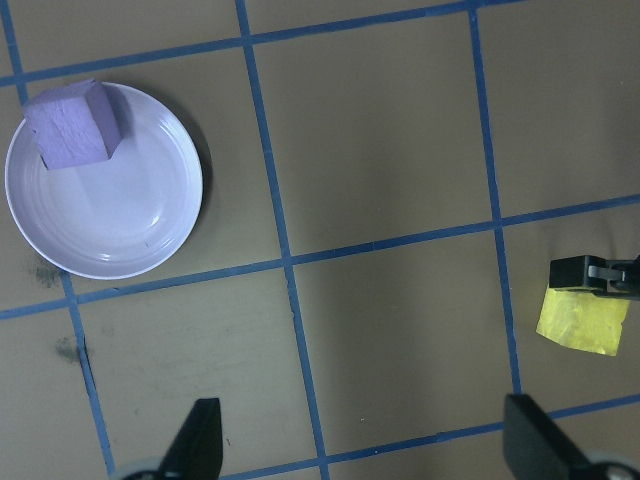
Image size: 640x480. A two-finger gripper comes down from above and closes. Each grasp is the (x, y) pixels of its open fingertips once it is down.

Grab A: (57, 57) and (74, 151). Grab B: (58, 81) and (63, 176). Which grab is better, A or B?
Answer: B

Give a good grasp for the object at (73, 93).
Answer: [[28, 130], [119, 115]]

